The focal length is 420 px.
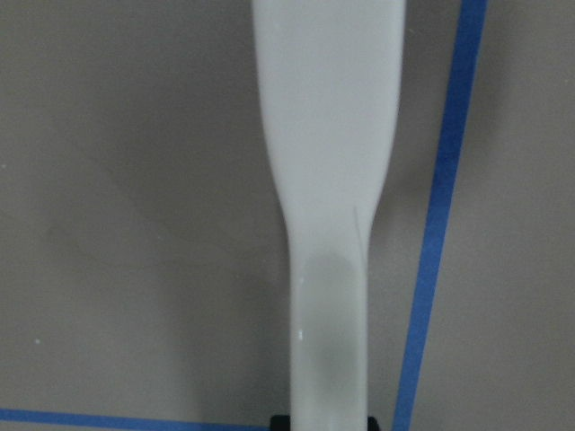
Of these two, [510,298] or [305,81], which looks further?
[510,298]

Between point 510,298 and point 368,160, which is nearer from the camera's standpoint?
point 368,160

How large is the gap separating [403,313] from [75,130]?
0.181 m

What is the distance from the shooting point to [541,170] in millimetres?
182

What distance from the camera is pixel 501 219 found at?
0.192m

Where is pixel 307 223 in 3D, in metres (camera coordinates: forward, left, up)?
(0.150, -0.007, -0.003)

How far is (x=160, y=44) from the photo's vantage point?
0.563 feet

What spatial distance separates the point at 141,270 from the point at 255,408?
0.106 m

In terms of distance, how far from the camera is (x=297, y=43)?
14.1 cm

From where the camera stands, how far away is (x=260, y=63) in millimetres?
150

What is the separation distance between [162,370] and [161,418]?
38mm

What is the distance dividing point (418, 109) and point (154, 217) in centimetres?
13.1

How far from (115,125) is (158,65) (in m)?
0.034

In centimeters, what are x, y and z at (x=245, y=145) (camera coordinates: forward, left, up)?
(18.5, 1.9, 3.1)

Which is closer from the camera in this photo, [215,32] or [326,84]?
[326,84]

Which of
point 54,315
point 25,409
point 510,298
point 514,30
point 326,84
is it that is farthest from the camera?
point 25,409

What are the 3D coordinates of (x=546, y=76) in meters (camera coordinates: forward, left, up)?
(0.168, -0.105, 0.056)

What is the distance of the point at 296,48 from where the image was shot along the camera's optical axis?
0.141 metres

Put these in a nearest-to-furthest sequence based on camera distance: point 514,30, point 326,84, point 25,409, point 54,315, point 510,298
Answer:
point 326,84 → point 514,30 → point 510,298 → point 54,315 → point 25,409

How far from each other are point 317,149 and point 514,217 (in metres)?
0.107

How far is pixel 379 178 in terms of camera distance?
0.503 ft

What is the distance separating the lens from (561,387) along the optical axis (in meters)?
0.226

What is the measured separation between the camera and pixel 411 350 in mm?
222
